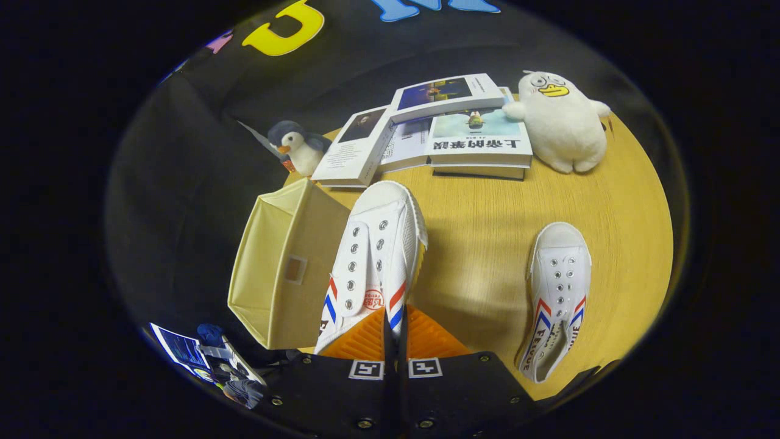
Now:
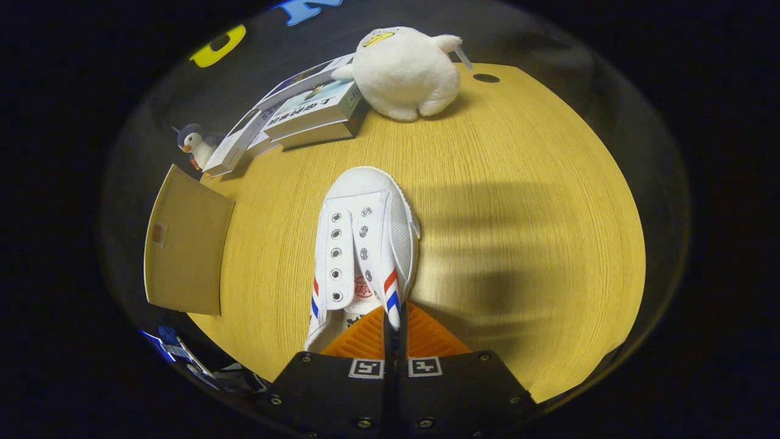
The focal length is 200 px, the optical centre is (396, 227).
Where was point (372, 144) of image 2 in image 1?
[543, 192]
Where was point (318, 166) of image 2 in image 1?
[495, 203]
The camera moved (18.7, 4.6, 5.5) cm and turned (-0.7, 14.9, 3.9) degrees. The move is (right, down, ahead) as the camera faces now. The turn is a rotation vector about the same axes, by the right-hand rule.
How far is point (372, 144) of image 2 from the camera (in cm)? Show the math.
Same point in image 1: (543, 192)
Lens distortion: too large to triangulate
Estimated depth: about 24.5 cm
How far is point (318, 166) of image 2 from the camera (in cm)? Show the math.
Same point in image 1: (495, 203)
Lens distortion: too large to triangulate
Estimated depth: about 26.1 cm
